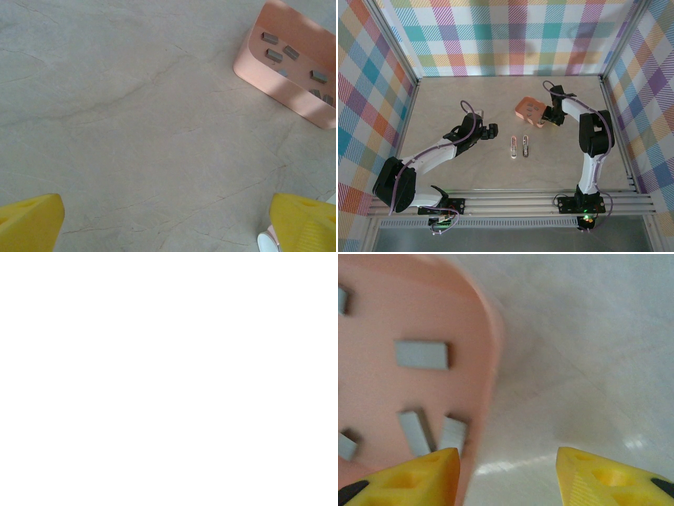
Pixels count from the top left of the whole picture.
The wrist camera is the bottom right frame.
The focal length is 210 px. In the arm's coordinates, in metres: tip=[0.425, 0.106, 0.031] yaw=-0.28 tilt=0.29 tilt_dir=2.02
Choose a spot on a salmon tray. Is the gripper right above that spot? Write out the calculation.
Salmon tray: at (487, 348)
Going straight down, the gripper lands at: (512, 441)
Gap right in the picture ≈ -0.011 m
Gap up in the picture ≈ 0.048 m
Picture right, in the arm's axes = (cos(yaw), sin(yaw)) = (cos(-0.28), sin(-0.28)) = (0.961, -0.276)
Picture up, in the arm's axes = (-sin(yaw), cos(yaw)) = (0.276, 0.961)
Move = gap right * picture right + gap up * picture up = -0.011 * (0.961, -0.276) + 0.048 * (0.276, 0.961) = (0.003, 0.049) m
Goal = tip + move = (0.425, 0.106) + (0.003, 0.049) = (0.428, 0.155) m
Length of the move = sqrt(0.003^2 + 0.049^2) = 0.049 m
Lined up (within 0.02 m)? 0.049 >= 0.02, so no
